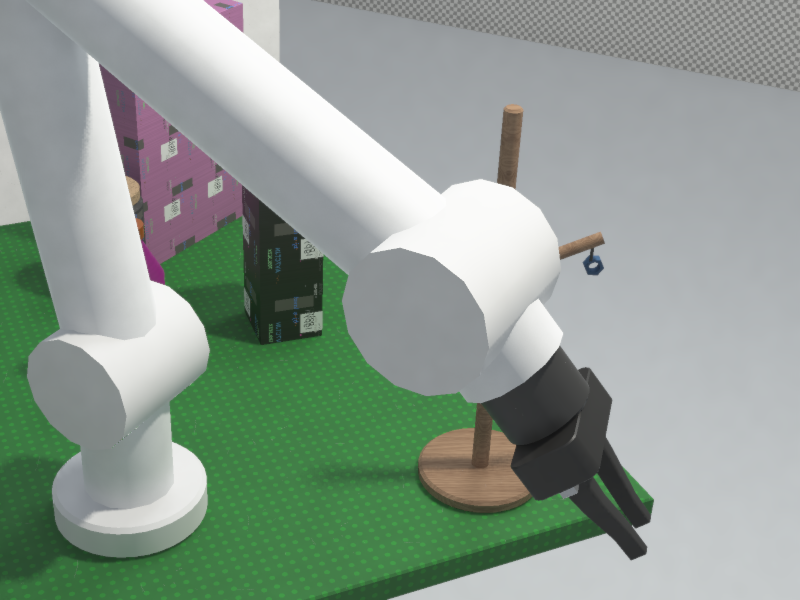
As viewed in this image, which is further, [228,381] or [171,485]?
[228,381]

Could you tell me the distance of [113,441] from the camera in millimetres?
1105

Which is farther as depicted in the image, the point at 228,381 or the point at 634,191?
the point at 634,191

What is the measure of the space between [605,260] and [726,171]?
738 millimetres

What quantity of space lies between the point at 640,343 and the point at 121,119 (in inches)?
76.19

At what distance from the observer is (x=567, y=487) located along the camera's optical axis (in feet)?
2.887

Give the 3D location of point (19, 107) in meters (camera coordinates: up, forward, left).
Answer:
(0.147, 1.006, 0.290)

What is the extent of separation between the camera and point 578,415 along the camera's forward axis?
0.890m

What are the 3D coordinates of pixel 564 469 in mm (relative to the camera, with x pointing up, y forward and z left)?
(-112, 874, -109)

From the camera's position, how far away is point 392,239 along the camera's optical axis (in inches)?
33.31

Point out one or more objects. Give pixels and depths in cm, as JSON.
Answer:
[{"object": "box", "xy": [279, 276], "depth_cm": 143.8}]

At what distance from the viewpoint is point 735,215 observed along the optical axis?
3.797m

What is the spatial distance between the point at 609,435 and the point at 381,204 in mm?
2097

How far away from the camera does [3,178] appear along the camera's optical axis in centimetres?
195.5

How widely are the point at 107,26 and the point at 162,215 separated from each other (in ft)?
2.261

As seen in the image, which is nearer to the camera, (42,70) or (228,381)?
(42,70)

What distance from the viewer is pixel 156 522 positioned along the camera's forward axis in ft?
3.825

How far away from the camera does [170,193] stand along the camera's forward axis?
159.2 cm
